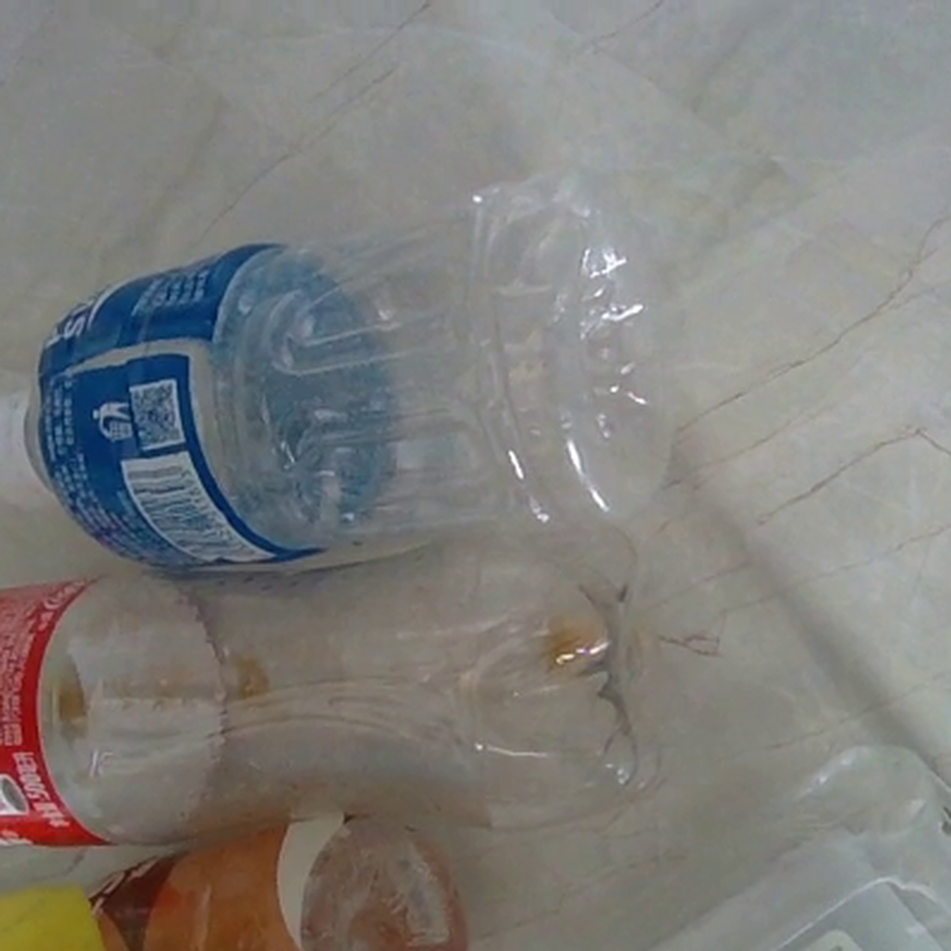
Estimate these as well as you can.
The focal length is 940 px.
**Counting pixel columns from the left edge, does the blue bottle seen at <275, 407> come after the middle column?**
No.

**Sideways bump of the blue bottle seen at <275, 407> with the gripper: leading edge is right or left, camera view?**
Left.

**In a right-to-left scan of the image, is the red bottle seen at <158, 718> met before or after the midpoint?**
After.

